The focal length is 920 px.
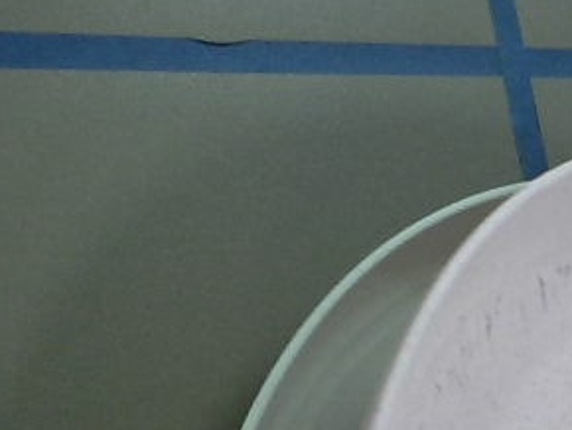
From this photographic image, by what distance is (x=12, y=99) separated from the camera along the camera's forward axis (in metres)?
0.222

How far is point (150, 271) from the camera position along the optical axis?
0.737ft

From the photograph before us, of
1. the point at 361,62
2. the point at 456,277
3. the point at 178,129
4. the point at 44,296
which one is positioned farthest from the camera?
the point at 361,62

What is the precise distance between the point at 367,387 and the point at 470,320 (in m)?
0.027

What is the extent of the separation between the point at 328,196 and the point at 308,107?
0.083ft

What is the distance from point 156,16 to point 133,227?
5.8cm

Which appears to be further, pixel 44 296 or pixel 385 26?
pixel 385 26

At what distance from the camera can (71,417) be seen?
0.691ft

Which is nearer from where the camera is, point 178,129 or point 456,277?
point 456,277

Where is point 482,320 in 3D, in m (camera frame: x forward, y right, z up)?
(0.205, 0.043, -0.023)

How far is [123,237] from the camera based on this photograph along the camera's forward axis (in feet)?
0.736

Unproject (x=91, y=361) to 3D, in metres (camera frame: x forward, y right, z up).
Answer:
(0.215, -0.045, -0.034)

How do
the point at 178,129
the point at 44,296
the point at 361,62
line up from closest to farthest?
the point at 44,296
the point at 178,129
the point at 361,62

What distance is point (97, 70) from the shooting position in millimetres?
231

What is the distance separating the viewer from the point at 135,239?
0.738ft

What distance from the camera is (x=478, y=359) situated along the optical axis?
0.205 meters

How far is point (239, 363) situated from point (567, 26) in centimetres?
15.3

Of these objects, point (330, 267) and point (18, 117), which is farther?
point (330, 267)

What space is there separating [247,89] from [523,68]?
91 mm

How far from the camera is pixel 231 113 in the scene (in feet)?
0.795

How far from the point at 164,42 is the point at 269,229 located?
57mm

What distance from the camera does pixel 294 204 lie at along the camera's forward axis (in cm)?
24.3

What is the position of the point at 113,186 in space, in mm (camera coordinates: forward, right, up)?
(226, -43, 7)
